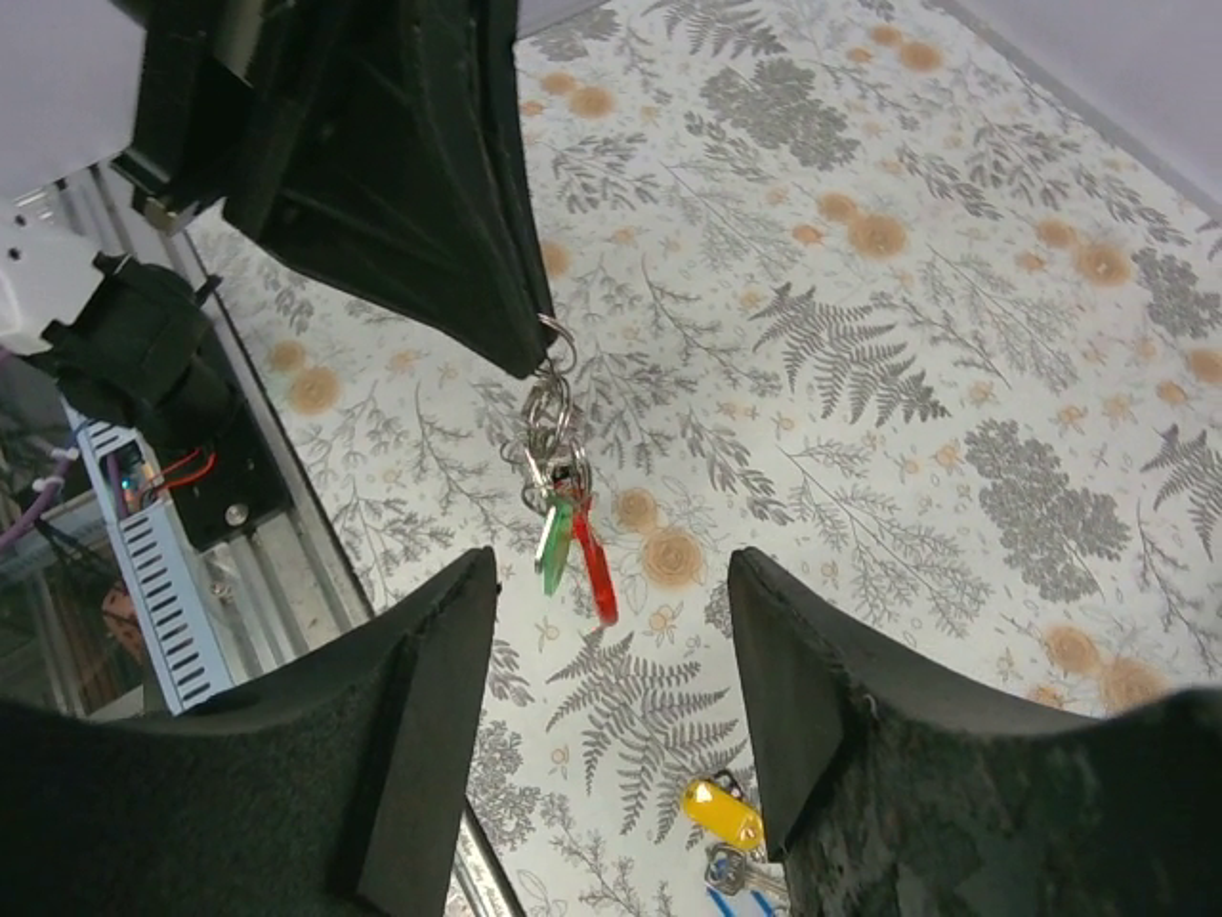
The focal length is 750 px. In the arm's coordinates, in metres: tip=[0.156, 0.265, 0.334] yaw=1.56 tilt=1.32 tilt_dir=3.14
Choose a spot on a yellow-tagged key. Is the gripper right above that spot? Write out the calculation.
Yellow-tagged key: at (711, 807)
Spot straight below the gripper: (646, 736)
Gap right in the picture ~ 0.035 m
Gap up in the picture ~ -0.040 m
Picture right, in the arm's axes = (cos(yaw), sin(yaw)) = (cos(1.56), sin(1.56)) = (0.011, 1.000)
Picture up, in the arm's axes = (-sin(yaw), cos(yaw)) = (-1.000, 0.011)
Move = gap right * picture right + gap up * picture up = 0.035 * (0.011, 1.000) + (-0.040) * (-1.000, 0.011) = (0.040, 0.035) m
New position = tip + move = (0.156, 0.265) + (0.040, 0.035) = (0.196, 0.300) m
Distance to move = sqrt(0.040**2 + 0.035**2) = 0.053 m
Lined up (within 0.02 m)? 0.053 >= 0.02, so no
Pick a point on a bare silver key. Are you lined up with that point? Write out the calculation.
Bare silver key: at (732, 874)
Spot straight below the gripper: (646, 736)
Gap right in the picture ~ 0.046 m
Gap up in the picture ~ -0.074 m
Picture right, in the arm's axes = (cos(yaw), sin(yaw)) = (cos(1.56), sin(1.56)) = (0.011, 1.000)
Picture up, in the arm's axes = (-sin(yaw), cos(yaw)) = (-1.000, 0.011)
Move = gap right * picture right + gap up * picture up = 0.046 * (0.011, 1.000) + (-0.074) * (-1.000, 0.011) = (0.075, 0.045) m
New position = tip + move = (0.156, 0.265) + (0.075, 0.045) = (0.231, 0.310) m
Distance to move = sqrt(0.075**2 + 0.045**2) = 0.087 m
Lined up (within 0.02 m)? 0.087 >= 0.02, so no
